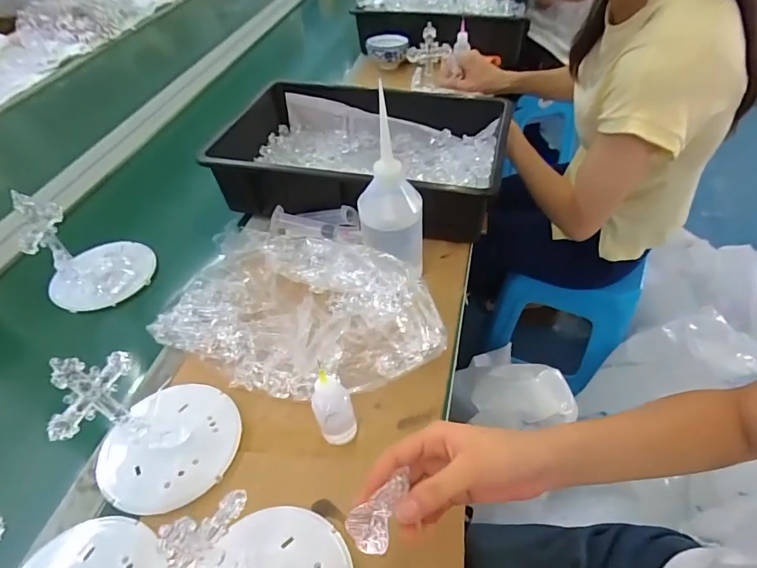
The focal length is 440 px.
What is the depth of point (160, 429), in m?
0.323
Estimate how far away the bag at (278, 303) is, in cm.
48.0
